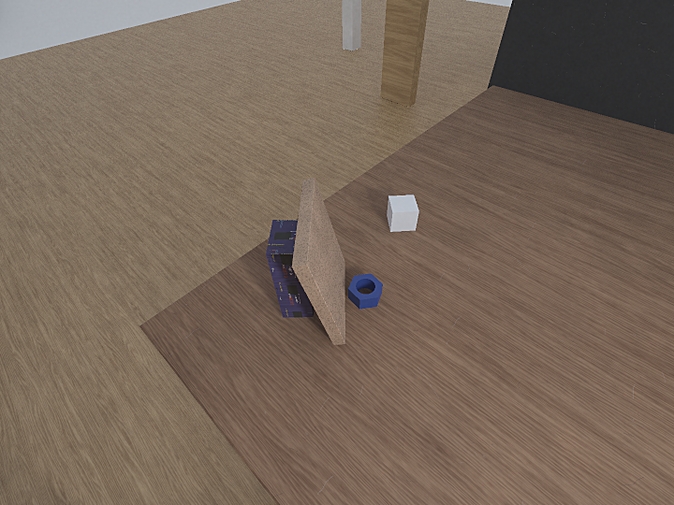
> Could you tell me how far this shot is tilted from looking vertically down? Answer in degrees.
about 43°
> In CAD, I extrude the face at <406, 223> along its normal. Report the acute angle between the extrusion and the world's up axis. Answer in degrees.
about 90°
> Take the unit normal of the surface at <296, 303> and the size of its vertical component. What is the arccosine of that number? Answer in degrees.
about 90°
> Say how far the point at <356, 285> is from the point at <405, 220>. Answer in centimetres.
about 14.0 cm
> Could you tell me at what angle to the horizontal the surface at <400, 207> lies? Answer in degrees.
about 1°
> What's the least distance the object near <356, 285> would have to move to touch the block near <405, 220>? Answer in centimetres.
about 10.5 cm
